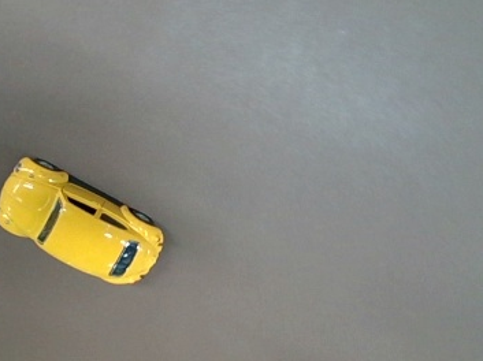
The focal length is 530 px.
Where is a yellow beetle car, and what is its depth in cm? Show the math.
Pixel: (85, 227)
Edges: (4, 184), (153, 264)
Size in pixels = √((153 - 4)² + (264 - 184)²) = 169 px
Real size ≈ 10.0 cm
Distance from the camera = focal length · real size / size in pixels = 530 · 10.0 / 169 = 31.4 cm
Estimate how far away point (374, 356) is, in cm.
36.2
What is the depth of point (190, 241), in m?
0.346
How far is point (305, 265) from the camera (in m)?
0.349
